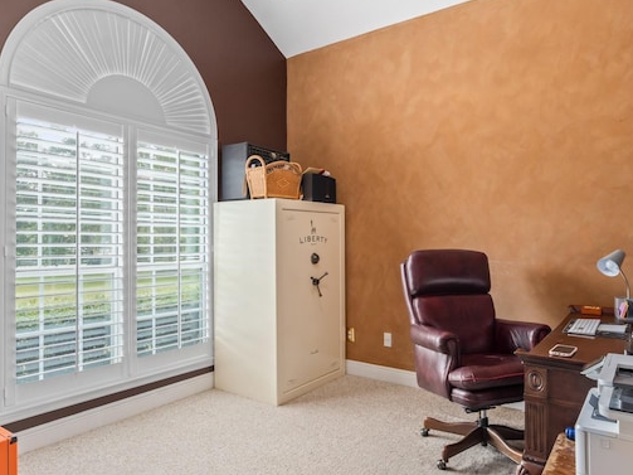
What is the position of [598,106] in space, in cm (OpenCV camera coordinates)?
(180, -83, 269)

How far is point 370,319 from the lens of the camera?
3752 millimetres

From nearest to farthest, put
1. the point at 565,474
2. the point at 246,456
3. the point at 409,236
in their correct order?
the point at 565,474, the point at 246,456, the point at 409,236

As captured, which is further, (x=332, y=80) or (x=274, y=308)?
(x=332, y=80)

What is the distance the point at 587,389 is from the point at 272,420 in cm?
195

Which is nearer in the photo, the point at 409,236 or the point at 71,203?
the point at 71,203

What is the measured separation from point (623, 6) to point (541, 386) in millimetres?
2424

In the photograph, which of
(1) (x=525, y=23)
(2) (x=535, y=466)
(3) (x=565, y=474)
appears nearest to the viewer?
(3) (x=565, y=474)

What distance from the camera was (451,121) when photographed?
10.9 feet

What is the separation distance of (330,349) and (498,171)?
195 cm

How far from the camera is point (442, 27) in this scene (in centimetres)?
335

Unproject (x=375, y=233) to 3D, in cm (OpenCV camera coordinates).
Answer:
(51, -3, 373)

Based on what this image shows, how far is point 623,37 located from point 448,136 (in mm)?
1221

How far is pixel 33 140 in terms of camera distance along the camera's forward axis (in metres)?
2.54

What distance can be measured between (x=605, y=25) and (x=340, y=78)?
2.04 metres

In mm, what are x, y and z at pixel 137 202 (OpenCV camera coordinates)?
(-1209, -238, 3030)

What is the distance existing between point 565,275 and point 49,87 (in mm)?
3409

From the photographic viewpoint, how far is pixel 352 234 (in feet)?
12.7

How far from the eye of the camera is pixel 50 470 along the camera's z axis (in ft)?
7.66

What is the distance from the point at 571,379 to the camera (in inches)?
64.9

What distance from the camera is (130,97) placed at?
3.02m

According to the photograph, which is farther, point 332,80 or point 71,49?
point 332,80

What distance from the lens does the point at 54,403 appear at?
8.63ft
